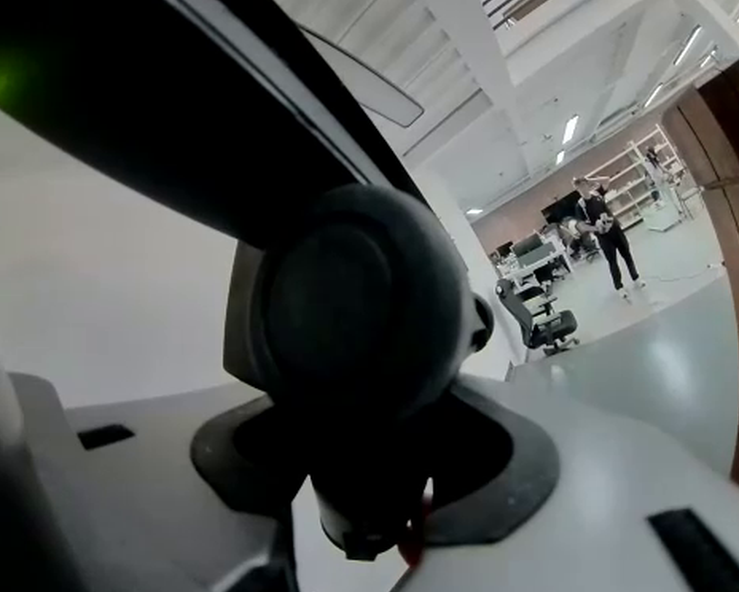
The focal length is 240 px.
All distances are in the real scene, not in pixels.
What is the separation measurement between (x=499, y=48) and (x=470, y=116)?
95.8 centimetres

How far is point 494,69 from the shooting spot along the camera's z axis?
3.877 ft

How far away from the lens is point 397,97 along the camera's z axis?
1082 mm

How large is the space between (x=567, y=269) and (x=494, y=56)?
5.028 metres

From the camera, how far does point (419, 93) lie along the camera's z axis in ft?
4.964

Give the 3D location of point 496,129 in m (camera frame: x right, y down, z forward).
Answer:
(1.738, -2.216, 2.531)

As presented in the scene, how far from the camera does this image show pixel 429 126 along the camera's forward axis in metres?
2.049

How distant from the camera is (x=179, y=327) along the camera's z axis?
693mm

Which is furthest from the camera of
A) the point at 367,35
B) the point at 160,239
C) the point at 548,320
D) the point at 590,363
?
the point at 548,320

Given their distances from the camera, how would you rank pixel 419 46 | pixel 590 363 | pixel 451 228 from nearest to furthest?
pixel 419 46 → pixel 590 363 → pixel 451 228

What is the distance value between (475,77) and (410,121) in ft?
3.069

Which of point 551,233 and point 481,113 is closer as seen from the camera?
point 481,113

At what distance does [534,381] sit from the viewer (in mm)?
1834

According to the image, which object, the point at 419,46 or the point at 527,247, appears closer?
the point at 419,46

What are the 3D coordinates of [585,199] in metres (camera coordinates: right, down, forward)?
(2.858, -1.154, 2.322)

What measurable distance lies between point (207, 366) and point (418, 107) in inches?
68.41

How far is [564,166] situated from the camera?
181.99 inches

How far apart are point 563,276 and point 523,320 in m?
3.592

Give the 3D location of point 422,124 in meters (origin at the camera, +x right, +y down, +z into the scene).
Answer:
(0.527, -1.688, 1.979)

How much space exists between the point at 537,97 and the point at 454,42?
6.368 feet

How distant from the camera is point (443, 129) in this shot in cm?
205.7

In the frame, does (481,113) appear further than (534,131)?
No

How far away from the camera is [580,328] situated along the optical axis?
2456 mm
